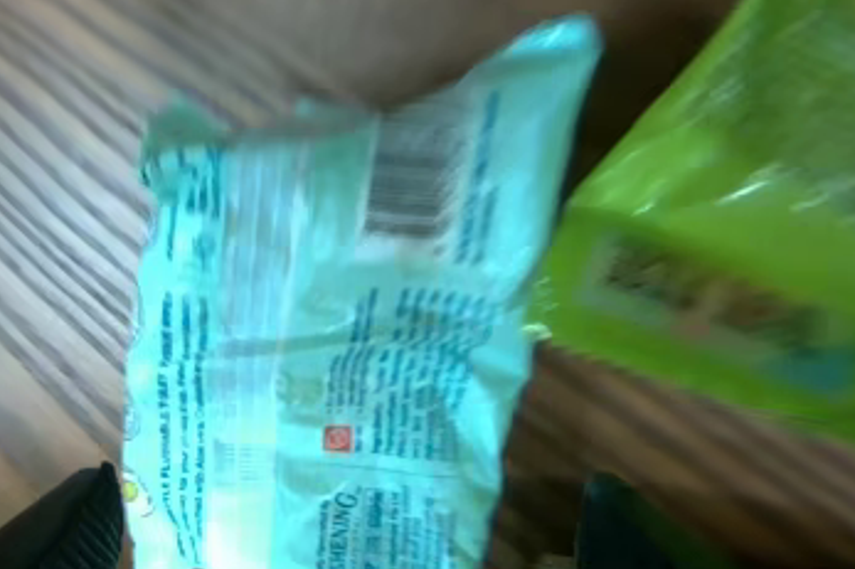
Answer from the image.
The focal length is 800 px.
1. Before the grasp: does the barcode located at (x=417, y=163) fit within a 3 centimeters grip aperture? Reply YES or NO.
YES
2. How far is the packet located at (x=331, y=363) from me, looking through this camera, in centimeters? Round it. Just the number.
14
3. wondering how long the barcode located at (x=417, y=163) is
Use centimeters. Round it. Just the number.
2
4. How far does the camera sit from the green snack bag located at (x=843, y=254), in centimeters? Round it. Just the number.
12
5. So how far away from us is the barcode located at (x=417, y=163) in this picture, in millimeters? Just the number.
125
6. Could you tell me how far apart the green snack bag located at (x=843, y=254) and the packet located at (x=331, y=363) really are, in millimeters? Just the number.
82
